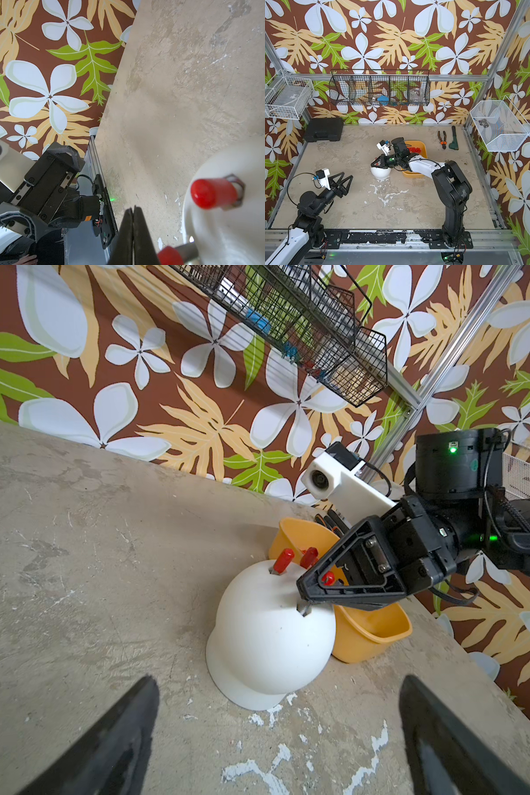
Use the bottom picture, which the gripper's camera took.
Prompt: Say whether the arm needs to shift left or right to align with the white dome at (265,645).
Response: Left.

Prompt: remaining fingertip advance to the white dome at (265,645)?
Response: 0.112 metres.

